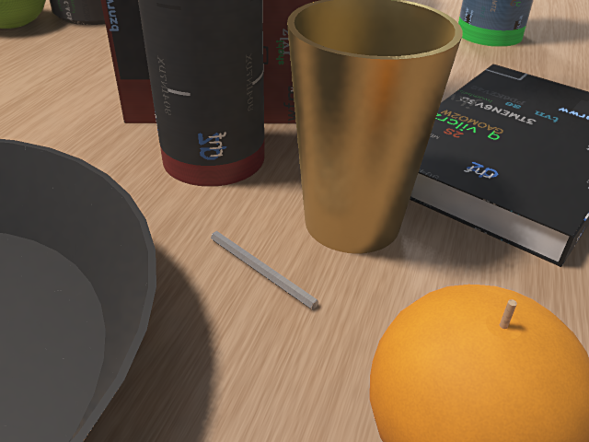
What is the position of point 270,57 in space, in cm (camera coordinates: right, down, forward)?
(-1.6, -10.7, 36.9)

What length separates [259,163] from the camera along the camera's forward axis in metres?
0.35

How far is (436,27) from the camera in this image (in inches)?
10.28

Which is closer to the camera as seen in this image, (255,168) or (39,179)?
(39,179)

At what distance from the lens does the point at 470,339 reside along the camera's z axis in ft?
0.55

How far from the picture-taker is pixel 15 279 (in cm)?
27.1

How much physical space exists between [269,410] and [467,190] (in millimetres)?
162

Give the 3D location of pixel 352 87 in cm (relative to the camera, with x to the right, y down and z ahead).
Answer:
(2.4, -5.4, 22.7)

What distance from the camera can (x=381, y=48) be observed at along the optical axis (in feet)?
0.94

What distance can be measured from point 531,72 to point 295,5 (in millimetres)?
239

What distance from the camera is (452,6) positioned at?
605 millimetres

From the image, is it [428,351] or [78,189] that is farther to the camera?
[78,189]

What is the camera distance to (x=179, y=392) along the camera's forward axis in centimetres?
22.9

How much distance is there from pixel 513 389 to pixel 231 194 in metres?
0.21

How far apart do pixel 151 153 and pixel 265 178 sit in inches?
3.14

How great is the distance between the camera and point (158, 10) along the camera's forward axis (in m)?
0.28

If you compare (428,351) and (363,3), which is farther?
(363,3)
